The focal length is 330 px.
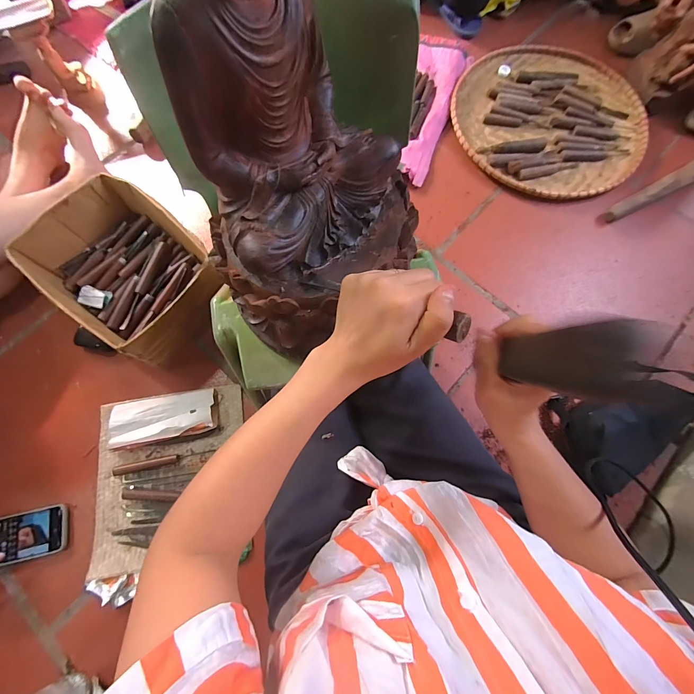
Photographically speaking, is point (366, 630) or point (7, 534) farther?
point (7, 534)

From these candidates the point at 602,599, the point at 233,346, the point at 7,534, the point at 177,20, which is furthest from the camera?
the point at 7,534

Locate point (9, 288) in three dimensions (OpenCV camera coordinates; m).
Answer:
(-0.728, -0.126, 0.711)

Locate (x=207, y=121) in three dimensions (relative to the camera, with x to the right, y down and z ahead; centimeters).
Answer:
(-10.2, -16.6, 24.2)

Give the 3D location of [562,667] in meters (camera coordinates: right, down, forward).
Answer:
(0.131, 0.194, 0.199)

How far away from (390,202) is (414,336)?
0.626 feet

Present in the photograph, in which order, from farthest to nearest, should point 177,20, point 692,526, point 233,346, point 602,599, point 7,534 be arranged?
1. point 7,534
2. point 692,526
3. point 233,346
4. point 602,599
5. point 177,20

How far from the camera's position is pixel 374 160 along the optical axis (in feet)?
1.037

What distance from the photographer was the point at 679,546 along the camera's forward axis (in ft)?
1.652

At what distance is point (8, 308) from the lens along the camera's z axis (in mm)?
702

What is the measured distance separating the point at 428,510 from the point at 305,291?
24.8 cm

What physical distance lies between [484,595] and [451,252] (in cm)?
68.1

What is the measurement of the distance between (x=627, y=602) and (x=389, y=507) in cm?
18.6

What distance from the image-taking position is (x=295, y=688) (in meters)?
0.180

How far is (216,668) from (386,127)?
507 millimetres

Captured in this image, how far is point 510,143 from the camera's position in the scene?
80.6 cm

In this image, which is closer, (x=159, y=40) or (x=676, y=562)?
(x=159, y=40)

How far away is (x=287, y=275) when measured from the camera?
324 mm

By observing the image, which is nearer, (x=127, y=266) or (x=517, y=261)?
(x=127, y=266)

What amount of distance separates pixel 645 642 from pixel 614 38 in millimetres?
1316

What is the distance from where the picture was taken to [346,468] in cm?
41.4

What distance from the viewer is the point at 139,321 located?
0.644m

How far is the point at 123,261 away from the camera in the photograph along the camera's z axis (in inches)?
26.49
